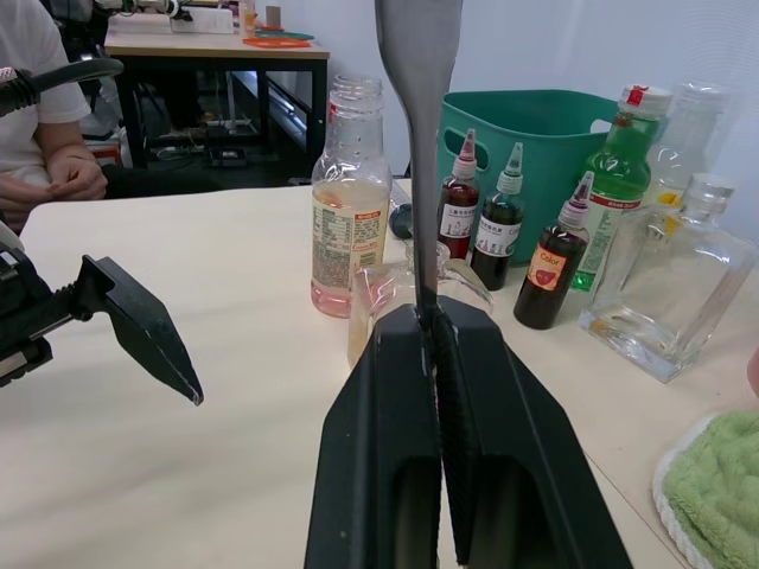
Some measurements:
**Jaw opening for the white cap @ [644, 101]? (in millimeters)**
25 mm

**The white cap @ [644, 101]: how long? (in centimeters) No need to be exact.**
4 cm

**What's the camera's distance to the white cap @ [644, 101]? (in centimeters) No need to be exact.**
40 cm

